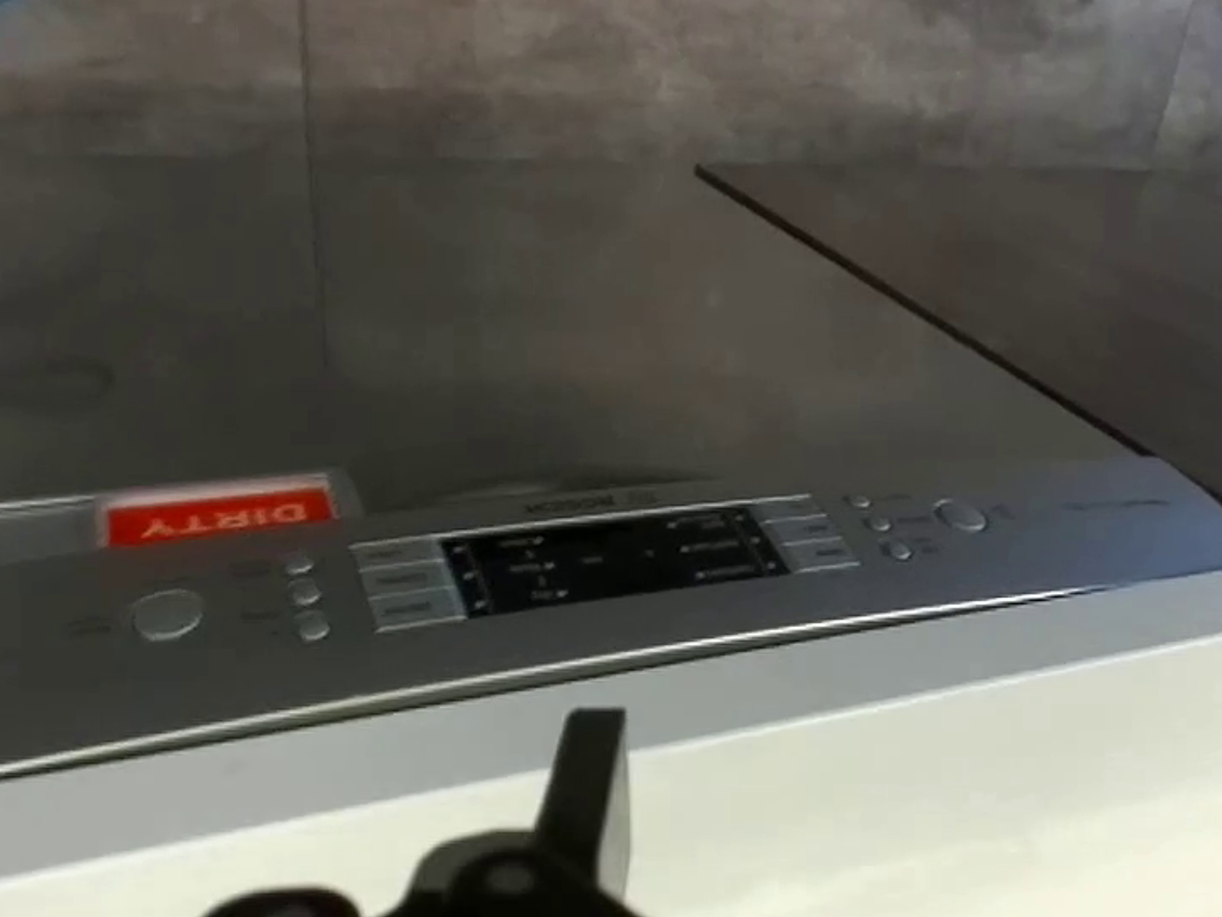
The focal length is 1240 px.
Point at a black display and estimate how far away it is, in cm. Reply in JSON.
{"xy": [555, 566], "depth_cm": 43.6}
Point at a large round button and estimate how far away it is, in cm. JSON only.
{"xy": [170, 612], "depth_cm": 38.8}
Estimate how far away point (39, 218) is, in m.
0.785
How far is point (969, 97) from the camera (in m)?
1.253
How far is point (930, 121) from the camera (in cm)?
124.9
